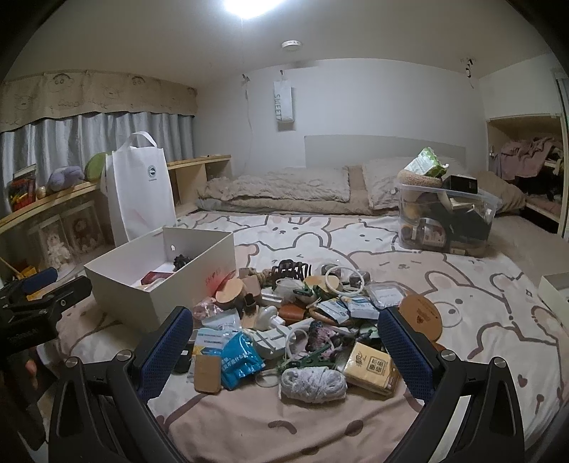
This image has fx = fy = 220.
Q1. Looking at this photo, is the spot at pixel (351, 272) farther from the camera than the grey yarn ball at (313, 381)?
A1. yes

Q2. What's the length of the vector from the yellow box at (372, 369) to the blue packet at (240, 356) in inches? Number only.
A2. 6.8

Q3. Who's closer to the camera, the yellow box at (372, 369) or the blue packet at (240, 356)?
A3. yellow box

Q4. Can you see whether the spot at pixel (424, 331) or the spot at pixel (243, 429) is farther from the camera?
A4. spot at pixel (424, 331)

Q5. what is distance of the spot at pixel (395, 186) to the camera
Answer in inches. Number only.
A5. 24.1

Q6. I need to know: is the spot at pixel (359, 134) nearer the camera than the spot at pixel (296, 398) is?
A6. no

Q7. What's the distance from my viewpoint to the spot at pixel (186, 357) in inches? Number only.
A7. 11.0

